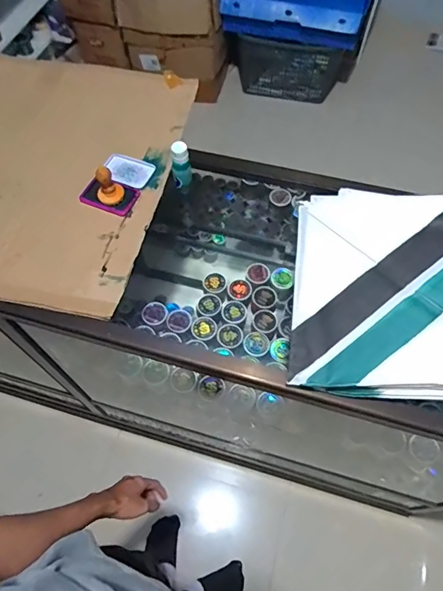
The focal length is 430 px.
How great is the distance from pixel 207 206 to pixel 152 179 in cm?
60.1

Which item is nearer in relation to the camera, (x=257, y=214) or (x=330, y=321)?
(x=330, y=321)

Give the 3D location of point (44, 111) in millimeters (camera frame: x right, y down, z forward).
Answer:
(-425, -442, 1021)

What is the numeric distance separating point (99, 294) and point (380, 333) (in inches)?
17.62

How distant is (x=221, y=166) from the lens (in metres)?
0.850

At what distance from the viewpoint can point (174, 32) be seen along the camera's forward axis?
2.110 meters

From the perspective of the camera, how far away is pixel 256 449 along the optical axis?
3.860 ft

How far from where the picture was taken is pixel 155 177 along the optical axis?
0.849 metres

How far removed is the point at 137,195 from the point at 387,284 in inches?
18.95

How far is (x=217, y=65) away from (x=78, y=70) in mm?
1452

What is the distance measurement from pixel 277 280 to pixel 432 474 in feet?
2.044

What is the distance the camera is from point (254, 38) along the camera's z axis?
215.2cm

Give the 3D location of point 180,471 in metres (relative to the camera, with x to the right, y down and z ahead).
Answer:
(-0.186, 0.796, 1.926)

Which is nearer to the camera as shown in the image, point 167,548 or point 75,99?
point 75,99

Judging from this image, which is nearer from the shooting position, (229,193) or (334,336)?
(334,336)

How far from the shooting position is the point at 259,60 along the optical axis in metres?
2.269

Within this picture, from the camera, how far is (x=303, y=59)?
2.173m

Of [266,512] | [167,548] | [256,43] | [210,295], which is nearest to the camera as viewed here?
[210,295]

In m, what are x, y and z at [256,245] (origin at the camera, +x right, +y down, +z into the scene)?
(0.119, -0.170, 1.434)

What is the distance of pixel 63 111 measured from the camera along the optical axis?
3.467 ft

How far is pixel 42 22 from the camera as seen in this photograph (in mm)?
2203

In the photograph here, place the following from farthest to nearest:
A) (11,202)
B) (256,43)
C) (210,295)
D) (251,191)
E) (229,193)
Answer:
(256,43) > (229,193) > (251,191) > (210,295) > (11,202)

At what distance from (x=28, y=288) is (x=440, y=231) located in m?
0.691
